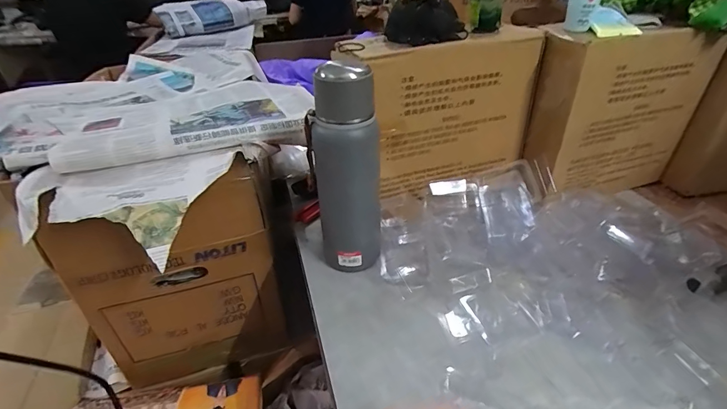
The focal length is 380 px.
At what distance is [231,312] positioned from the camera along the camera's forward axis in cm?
72.8

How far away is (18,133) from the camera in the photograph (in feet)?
1.927

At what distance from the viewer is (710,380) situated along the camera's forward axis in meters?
0.394

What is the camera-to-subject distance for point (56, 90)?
0.795 metres

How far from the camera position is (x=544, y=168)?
628 mm

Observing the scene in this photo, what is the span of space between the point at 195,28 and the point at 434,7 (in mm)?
1112

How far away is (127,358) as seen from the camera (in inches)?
28.62

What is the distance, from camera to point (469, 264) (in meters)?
0.533

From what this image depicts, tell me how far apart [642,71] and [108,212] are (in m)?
0.741

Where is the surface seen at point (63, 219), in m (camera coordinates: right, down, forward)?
(-0.352, 0.017, 0.448)

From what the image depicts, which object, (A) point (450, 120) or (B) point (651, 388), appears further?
(A) point (450, 120)

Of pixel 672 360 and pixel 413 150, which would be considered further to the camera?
pixel 413 150

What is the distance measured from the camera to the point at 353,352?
0.441m

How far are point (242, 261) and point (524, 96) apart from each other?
538mm

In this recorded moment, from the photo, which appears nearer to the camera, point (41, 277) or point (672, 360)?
point (672, 360)

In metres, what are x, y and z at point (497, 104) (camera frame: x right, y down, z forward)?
(0.204, -0.153, 0.581)

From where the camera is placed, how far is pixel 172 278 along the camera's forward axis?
68.0 cm

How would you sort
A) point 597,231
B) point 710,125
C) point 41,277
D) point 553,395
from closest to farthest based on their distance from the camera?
1. point 553,395
2. point 597,231
3. point 710,125
4. point 41,277

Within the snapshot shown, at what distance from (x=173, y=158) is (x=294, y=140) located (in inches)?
6.83

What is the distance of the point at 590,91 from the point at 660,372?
0.364 metres

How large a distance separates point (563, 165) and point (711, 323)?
271 millimetres

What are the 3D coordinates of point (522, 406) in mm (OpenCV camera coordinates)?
(159, 202, 382)

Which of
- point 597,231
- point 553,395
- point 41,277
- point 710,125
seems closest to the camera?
point 553,395
